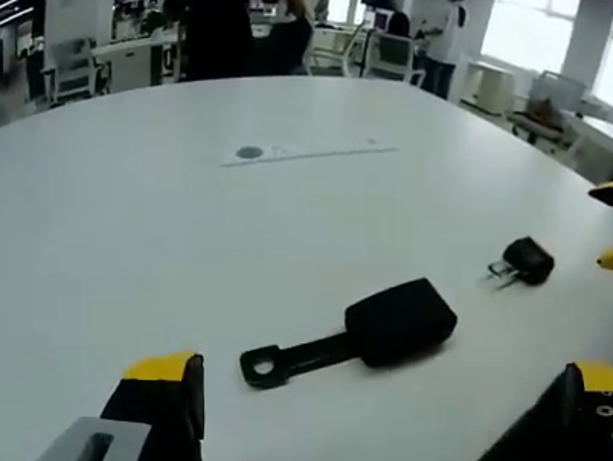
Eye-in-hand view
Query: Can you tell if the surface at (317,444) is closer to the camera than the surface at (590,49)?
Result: Yes
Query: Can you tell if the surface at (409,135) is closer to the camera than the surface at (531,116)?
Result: Yes
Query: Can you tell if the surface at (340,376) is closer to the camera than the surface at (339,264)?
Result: Yes
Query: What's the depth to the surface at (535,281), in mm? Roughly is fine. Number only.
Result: 287
